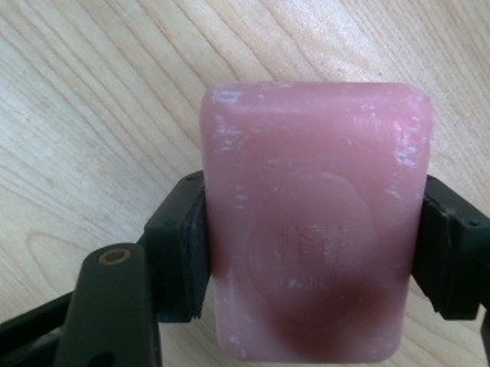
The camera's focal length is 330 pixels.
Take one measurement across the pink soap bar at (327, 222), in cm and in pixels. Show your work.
Physical size ≈ 4.9 cm
Endpoints: (209, 222), (417, 222)
Size in pixels = 417 - 209 = 208 px
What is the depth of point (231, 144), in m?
0.071
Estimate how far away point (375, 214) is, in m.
0.075
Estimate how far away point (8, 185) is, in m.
0.109
